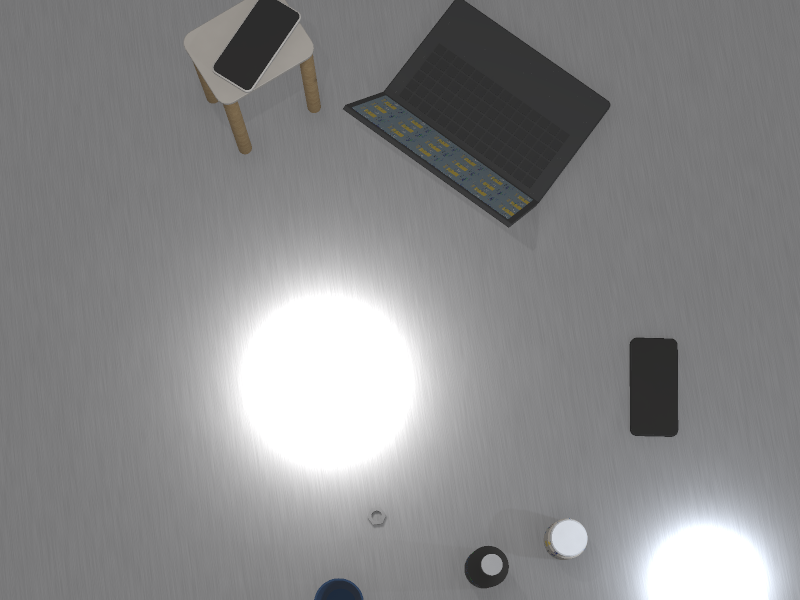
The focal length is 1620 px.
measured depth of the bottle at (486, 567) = 2.29 m.
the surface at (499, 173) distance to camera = 2.62 m.
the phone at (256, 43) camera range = 2.38 m.
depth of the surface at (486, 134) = 2.63 m.
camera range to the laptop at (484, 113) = 2.64 m.
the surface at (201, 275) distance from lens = 2.60 m.
